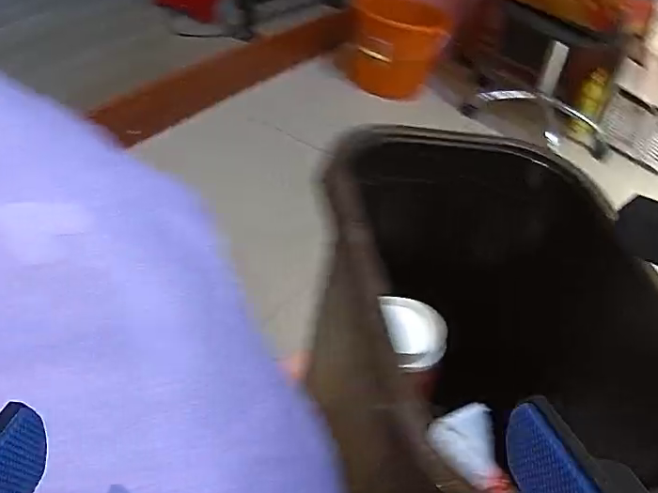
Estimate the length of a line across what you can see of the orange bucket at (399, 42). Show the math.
True span ~ 26.8 cm
Edge pixels: (352, 40), (440, 53)
Apparent span = sqrt((440 - 352)**2 + (53 - 40)**2) = 89 px
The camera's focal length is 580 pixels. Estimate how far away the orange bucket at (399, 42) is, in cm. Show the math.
Depth = focal length * true span / apparent span = 580 * 26.8 / 89 = 174.7 cm
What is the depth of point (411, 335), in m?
0.410
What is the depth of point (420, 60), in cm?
164.6
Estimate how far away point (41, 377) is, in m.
0.168
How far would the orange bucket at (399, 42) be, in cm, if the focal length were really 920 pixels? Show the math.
Depth = focal length * true span / apparent span = 920 * 26.8 / 89 = 277.0 cm
